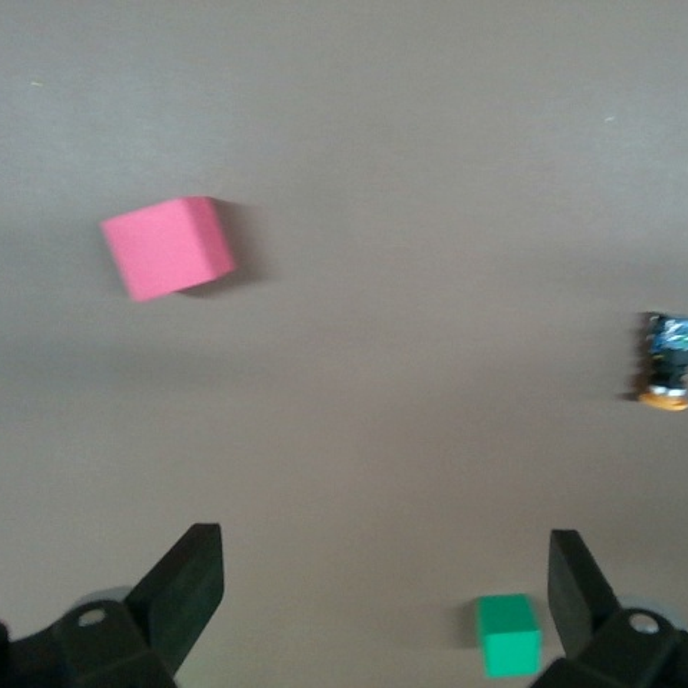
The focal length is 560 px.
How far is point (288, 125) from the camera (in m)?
0.422
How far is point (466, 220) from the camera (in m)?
0.449
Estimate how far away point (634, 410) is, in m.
0.503
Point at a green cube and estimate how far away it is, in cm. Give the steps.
Location: (508, 627)
Opposite edges: (479, 638), (541, 633)
Size in the image = sqrt((541 - 479)^2 + (638 - 633)^2) = 62 px
Physical size: about 5.6 cm
Depth = focal length * physical size / size in the image = 560 * 5.6 / 62 = 50.6 cm
